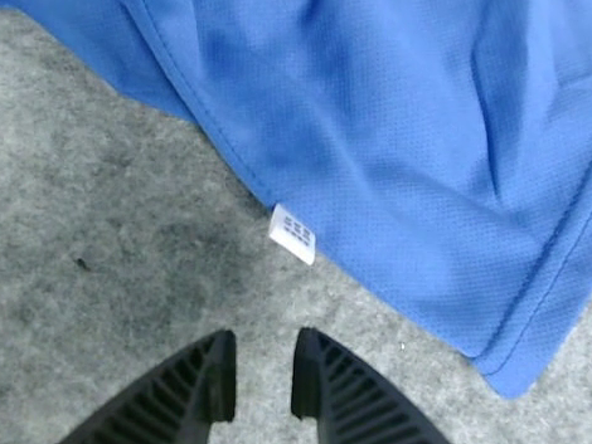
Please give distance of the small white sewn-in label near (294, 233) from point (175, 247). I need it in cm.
They're about 3.6 cm apart.

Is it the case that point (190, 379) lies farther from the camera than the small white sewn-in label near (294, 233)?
No.

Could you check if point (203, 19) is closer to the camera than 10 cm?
No.

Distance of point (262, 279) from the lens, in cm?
About 17.4 cm from the camera.

